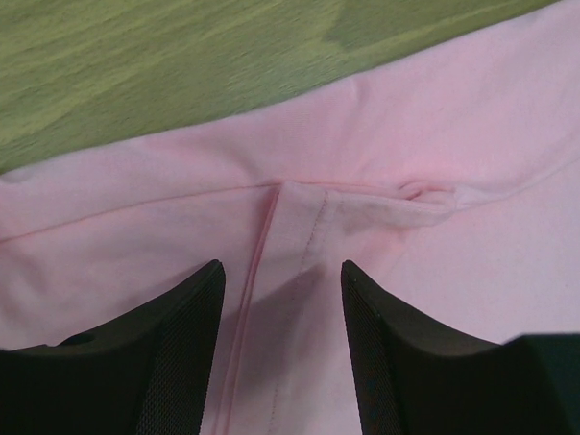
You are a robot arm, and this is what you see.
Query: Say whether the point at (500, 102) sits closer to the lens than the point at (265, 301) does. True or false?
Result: False.
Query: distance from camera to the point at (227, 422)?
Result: 15.4 cm.
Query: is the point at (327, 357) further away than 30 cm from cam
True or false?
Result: False.
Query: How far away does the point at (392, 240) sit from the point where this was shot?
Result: 17.5 cm.
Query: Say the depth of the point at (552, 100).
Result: 20.2 cm.
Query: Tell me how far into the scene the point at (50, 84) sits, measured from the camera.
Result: 13.6 cm.
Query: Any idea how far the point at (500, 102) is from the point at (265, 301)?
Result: 15.6 cm.
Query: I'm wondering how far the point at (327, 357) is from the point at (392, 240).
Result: 6.1 cm.
